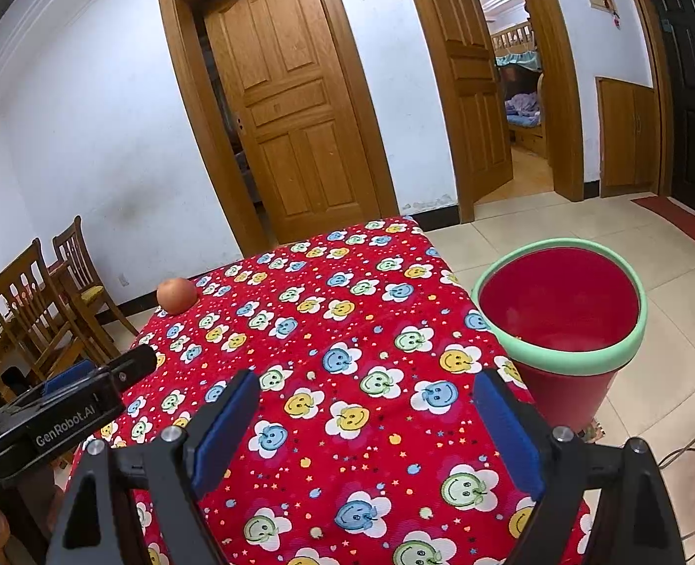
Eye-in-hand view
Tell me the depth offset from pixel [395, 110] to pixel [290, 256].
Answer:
-822 millimeters
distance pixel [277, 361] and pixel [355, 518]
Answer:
189 millimeters
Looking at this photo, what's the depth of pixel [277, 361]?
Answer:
313 millimeters
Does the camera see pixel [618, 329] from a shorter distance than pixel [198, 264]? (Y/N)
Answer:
Y
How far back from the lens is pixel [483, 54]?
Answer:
1560 millimeters
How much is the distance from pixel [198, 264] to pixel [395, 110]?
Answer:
1525 millimeters
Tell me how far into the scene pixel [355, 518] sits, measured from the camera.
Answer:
156 millimeters
